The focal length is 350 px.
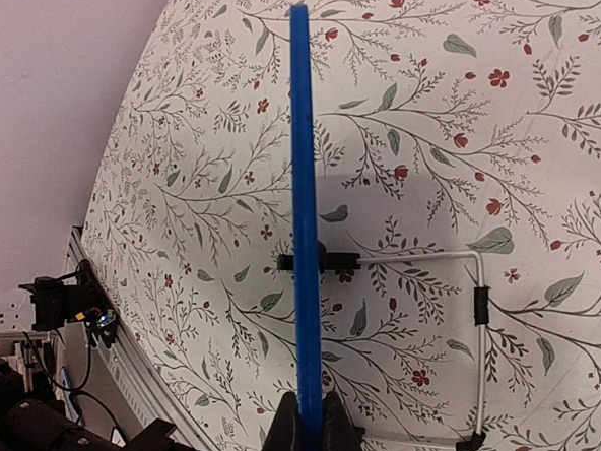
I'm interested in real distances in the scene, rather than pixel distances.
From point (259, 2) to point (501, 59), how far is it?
311 mm

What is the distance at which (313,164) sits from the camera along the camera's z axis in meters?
0.08

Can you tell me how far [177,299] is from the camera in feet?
1.35

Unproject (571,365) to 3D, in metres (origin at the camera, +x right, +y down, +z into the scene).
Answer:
(0.183, 0.095, 0.171)

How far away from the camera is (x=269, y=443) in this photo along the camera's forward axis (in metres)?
0.07

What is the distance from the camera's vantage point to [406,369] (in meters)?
0.24

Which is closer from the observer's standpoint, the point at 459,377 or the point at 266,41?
the point at 459,377

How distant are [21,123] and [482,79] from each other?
0.74 meters

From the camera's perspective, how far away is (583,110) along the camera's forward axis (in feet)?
0.58

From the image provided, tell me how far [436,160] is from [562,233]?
10.8cm

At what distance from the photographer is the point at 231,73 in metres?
0.39

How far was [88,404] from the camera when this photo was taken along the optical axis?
23.91 inches

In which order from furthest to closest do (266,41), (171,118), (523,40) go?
(171,118), (266,41), (523,40)

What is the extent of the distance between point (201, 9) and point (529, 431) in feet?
2.14

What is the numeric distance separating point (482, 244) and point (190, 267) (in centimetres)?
31.8

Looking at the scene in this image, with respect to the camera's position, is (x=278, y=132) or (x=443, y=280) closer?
(x=443, y=280)

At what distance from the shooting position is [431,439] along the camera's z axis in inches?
8.68

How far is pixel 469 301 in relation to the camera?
0.22 meters

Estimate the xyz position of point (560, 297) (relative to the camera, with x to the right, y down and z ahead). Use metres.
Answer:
(0.174, 0.048, 0.183)

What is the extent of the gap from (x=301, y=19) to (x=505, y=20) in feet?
0.77

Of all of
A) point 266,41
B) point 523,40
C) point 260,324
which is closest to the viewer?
point 523,40

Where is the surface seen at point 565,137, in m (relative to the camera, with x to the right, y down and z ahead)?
(0.185, -0.062, 0.187)

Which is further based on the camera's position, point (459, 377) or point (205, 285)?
point (205, 285)
